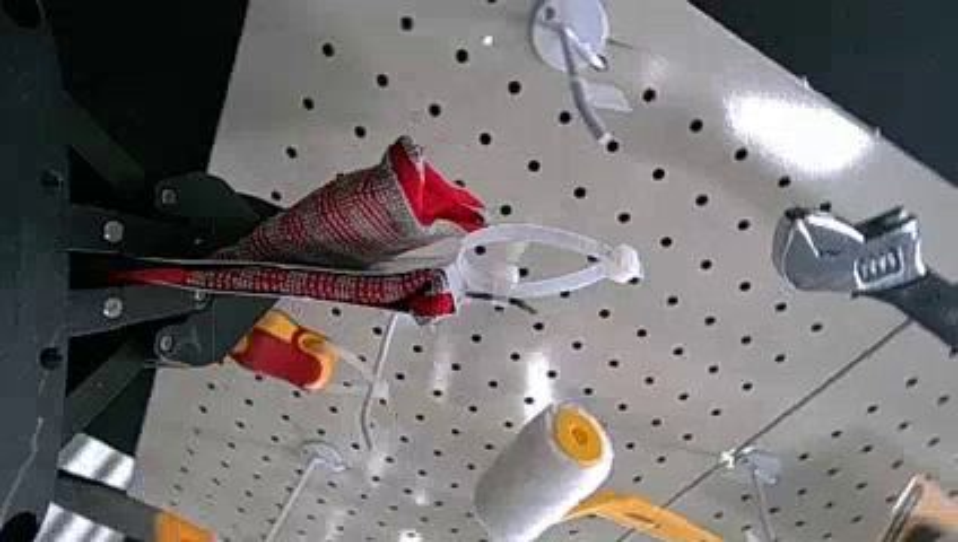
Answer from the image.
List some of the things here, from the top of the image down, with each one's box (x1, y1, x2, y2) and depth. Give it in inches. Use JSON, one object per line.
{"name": "white pegboard hook", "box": [531, 0, 628, 145], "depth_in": 8.8}
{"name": "silver adjustable wrench", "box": [773, 208, 958, 348], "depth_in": 6.9}
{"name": "yellow handled tool", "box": [230, 309, 339, 393], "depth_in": 9.0}
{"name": "white paint roller", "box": [474, 402, 615, 542], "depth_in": 8.6}
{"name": "white pegboard hook", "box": [264, 440, 346, 542], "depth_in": 15.5}
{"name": "white pegboard hook", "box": [721, 447, 782, 542], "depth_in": 14.5}

